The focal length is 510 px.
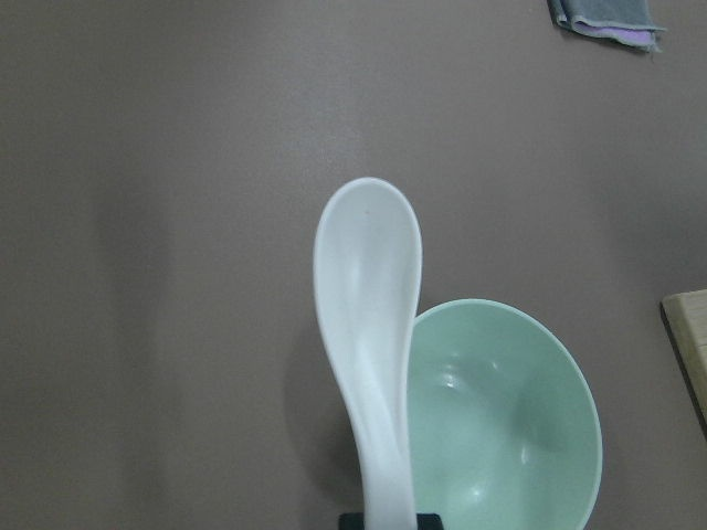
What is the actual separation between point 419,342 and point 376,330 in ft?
0.426

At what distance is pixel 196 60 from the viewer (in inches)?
13.24

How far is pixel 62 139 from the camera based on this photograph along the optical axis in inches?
11.43

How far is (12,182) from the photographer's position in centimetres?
27.4

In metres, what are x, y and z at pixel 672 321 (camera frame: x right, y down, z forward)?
(0.243, 0.041, 0.392)

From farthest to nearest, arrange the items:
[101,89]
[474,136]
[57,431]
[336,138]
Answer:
[474,136], [336,138], [101,89], [57,431]

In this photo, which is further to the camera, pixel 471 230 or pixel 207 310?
pixel 471 230

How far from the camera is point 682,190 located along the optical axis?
17.94 inches

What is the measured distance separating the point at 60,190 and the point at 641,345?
400 mm

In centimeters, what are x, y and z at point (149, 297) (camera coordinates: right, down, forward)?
(-11.0, 1.6, 27.8)

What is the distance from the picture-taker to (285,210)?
1.054 ft

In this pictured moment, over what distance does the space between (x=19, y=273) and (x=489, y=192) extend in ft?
0.992

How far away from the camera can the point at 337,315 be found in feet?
0.516

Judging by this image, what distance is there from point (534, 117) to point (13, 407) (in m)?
0.406

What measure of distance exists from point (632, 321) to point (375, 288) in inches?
11.93

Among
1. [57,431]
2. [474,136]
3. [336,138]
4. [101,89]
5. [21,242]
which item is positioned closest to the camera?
[57,431]

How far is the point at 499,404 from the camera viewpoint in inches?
12.27

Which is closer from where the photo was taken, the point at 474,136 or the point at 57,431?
the point at 57,431

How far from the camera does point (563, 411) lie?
11.47 inches

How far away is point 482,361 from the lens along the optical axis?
0.309 metres

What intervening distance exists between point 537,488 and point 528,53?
0.353m

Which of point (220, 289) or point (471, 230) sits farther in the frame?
point (471, 230)

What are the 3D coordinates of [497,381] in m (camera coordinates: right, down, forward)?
(0.087, 0.069, 0.311)
